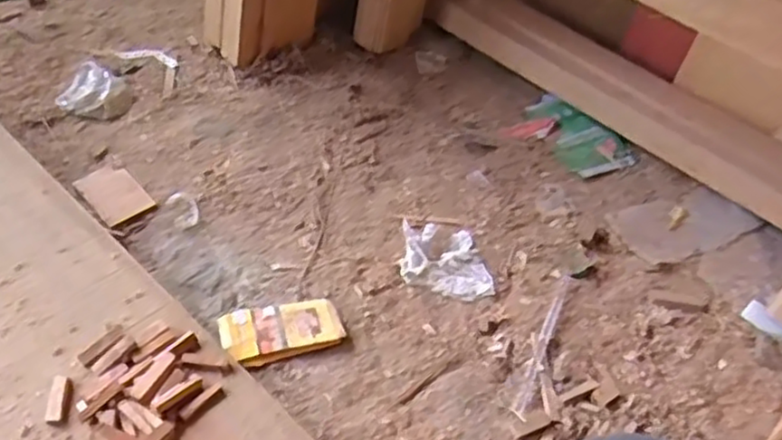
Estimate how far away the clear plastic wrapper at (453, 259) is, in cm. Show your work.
Edges: (399, 262), (494, 281)
Physical span ≈ 11.2 cm
Apparent span = √((494 - 399)² + (281 - 262)²) = 97 px
Focal length ≈ 710 px
Distance = focal length · physical span / apparent span = 710 · 11.2 / 97 = 82.0 cm
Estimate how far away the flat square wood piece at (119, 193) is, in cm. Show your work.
Edges: (93, 171), (133, 217)
Physical span ≈ 7.4 cm
Apparent span = √((133 - 93)² + (217 - 171)²) = 61 px
Distance = focal length · physical span / apparent span = 710 · 7.4 / 61 = 86.1 cm
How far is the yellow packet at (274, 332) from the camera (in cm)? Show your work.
Edges: (221, 345), (338, 312)
Physical span ≈ 12.7 cm
Apparent span = √((338 - 221)² + (345 - 312)²) = 122 px
Distance = focal length · physical span / apparent span = 710 · 12.7 / 122 = 73.9 cm
